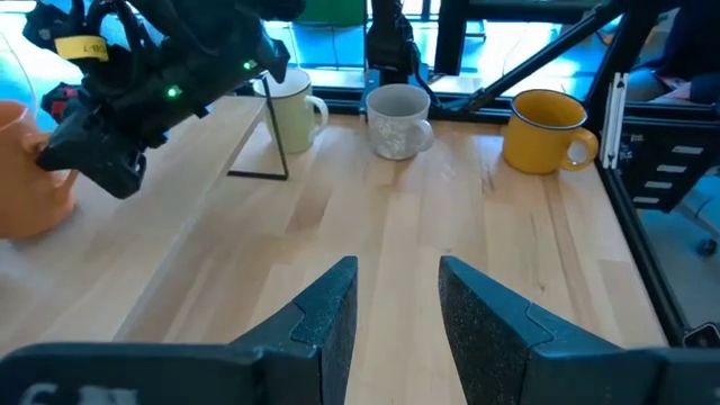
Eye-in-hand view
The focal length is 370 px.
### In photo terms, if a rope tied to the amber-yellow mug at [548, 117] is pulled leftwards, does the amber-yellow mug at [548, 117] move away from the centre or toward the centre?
Toward the centre.

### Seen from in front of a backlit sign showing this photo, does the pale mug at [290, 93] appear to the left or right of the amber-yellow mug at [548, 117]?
Left.

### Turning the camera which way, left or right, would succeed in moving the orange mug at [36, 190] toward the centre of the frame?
Left.

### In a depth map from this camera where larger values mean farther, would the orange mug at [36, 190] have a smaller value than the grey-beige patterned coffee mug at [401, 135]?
Yes.

